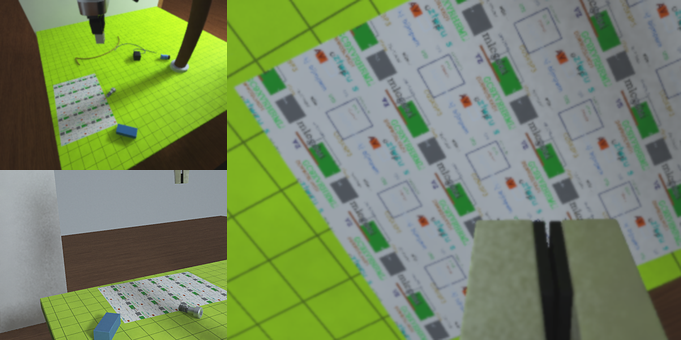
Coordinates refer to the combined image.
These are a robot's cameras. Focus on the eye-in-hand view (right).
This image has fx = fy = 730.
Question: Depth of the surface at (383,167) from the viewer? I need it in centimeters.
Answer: 42.7

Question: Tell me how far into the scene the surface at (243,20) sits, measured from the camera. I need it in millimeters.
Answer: 388

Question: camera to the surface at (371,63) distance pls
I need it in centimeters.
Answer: 39.7

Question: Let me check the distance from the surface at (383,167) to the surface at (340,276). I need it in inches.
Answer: 3.3

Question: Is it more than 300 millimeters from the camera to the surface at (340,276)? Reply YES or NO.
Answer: YES

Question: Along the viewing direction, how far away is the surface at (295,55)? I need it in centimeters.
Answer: 39.6

